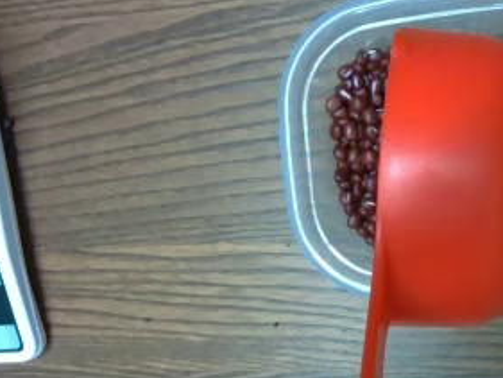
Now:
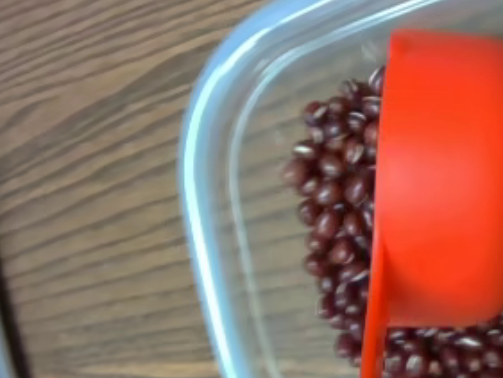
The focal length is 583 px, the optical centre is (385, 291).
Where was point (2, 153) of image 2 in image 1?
[35, 61]
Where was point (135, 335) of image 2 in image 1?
[147, 222]
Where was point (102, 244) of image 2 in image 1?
[127, 146]
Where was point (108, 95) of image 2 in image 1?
[150, 30]
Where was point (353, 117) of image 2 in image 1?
[375, 73]
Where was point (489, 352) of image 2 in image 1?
hidden
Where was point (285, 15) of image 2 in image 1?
[365, 7]
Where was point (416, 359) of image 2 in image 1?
hidden
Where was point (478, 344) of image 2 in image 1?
hidden
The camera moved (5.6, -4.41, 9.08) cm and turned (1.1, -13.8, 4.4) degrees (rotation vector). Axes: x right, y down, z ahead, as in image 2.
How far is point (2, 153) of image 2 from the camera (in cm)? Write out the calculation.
Same point in image 1: (35, 61)
Lens distortion: small
Without the rotation = (35, 61) rotated by (-1.1, 13.8, -4.4) degrees = (193, 117)
Parallax in x = 193 - 2 = 191 px
Pixels from centre = 193 - 385 = -192 px
Depth = (focal length * move right - pixels from centre * move ahead) / parallax = (583 * 5.6 - (-192) * 9.08) / 191 = (3264.8 - (-1743.36)) / 191 = 5008.16 / 191 = 26.2 cm
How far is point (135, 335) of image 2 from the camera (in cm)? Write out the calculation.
Same point in image 1: (147, 222)
Lens distortion: small
Without the rotation = (147, 222) rotated by (-1.1, 13.8, -4.4) degrees = (295, 250)
Parallax in x = 295 - 135 = 160 px
Pixels from centre = 295 - 385 = -90 px
Depth = (focal length * move right - pixels from centre * move ahead) / parallax = (583 * 5.6 - (-90) * 9.08) / 160 = (3264.8 - (-817.2)) / 160 = 4082 / 160 = 25.5 cm
